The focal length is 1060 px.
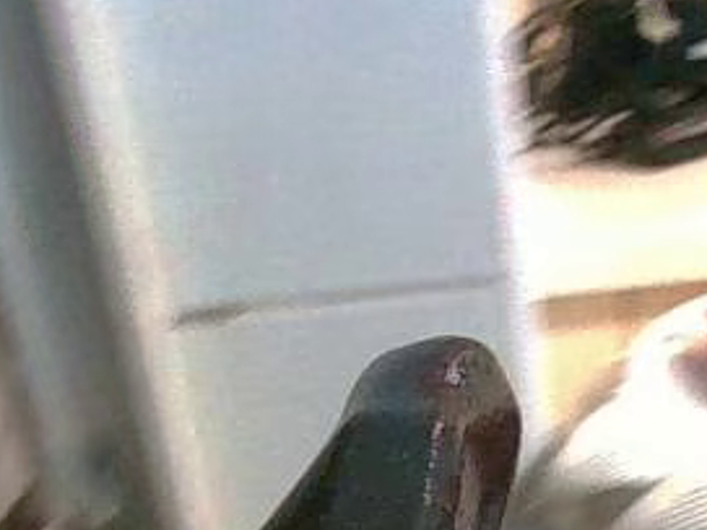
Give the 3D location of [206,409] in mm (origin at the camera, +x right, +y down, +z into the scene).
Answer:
(-52, 54, 397)

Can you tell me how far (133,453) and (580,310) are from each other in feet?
1.070

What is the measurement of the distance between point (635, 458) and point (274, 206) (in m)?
0.153

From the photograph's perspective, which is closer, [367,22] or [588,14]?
[367,22]

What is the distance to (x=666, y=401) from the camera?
1.211ft

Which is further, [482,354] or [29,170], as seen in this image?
[29,170]

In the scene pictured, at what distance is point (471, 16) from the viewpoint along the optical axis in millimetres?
351

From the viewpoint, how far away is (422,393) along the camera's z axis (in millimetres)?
84

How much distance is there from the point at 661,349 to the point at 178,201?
186 millimetres

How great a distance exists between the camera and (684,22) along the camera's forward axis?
0.930m

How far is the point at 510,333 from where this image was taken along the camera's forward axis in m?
0.386

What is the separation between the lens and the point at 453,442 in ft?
0.251

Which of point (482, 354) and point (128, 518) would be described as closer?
point (482, 354)

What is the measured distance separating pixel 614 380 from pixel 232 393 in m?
0.141

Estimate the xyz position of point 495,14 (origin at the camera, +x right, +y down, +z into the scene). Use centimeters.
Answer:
(4.8, -8.4, 35.3)

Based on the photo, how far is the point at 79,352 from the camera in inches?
15.10

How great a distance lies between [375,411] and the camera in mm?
82

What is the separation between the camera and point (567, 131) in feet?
2.700

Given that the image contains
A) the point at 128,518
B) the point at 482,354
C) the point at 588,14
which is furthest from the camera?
the point at 588,14

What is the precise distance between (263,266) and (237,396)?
0.170 feet

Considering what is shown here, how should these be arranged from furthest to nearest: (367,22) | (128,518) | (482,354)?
(128,518), (367,22), (482,354)

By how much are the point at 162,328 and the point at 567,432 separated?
14.9 centimetres

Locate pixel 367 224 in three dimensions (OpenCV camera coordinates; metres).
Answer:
(0.006, -0.013, 0.373)
